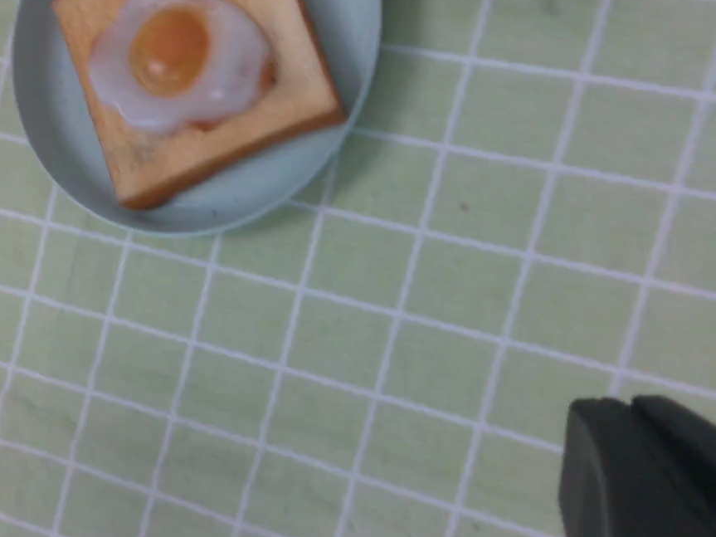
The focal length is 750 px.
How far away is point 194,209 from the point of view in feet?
1.195

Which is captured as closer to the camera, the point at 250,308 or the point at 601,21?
the point at 601,21

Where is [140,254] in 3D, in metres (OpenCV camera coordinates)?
(-0.110, -0.007, 0.376)

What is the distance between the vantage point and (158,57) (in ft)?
1.133

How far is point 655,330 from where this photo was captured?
0.318 meters

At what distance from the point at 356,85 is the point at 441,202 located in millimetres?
65

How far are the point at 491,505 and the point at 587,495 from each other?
25.4 centimetres

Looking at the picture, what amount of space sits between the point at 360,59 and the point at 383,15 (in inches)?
1.01

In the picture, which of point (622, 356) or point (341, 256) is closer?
point (622, 356)

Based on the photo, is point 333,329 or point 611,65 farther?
point 333,329

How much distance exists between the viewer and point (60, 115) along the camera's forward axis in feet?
1.250

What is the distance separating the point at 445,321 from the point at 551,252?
2.13 inches

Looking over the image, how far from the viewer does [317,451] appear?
351 mm

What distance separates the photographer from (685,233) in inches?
12.42

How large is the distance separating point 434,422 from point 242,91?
171 mm

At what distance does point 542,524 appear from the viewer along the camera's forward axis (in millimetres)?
328

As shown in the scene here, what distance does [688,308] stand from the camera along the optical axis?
315 mm

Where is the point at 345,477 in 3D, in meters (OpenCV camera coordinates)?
(-0.006, 0.097, 0.348)

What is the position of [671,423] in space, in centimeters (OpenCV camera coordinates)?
(4.1, 2.0, 10.1)

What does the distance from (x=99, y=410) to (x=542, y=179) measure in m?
0.243

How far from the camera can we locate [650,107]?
12.54 inches
